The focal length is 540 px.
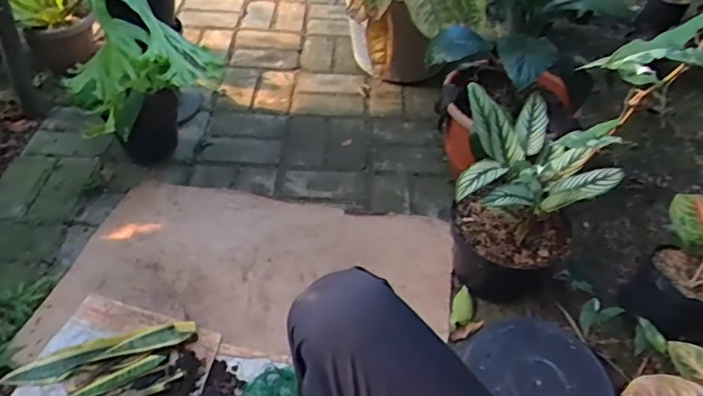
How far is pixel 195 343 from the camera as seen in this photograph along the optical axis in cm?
95.5

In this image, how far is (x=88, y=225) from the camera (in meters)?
1.13

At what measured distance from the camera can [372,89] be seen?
154.1 centimetres

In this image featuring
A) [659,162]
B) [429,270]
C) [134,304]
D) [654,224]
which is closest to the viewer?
[134,304]

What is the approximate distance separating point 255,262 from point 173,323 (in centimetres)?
18.8

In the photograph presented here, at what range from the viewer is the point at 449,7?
1355 millimetres

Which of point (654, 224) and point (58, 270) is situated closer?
point (58, 270)

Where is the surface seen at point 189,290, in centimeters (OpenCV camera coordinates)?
(-30.6, 17.5, 102.9)

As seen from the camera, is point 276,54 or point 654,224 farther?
point 276,54

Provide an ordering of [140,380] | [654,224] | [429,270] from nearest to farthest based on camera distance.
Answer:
[140,380], [429,270], [654,224]

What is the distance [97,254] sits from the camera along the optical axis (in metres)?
1.08

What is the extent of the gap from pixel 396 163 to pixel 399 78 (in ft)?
0.98

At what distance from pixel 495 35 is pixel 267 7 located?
2.500ft

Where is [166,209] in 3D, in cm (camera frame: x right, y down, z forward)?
(-39.9, 2.5, 116.7)

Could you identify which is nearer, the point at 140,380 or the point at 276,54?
the point at 140,380

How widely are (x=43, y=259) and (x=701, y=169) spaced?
1.53 meters

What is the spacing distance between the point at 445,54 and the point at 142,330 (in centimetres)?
73.1

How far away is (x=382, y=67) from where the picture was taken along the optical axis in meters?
1.37

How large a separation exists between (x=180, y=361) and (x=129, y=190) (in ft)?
1.48

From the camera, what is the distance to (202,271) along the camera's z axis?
3.433 feet

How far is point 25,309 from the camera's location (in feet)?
3.13

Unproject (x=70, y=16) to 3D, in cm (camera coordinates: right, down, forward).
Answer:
(-73.4, -47.2, 141.6)

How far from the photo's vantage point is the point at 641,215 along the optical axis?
1243 mm
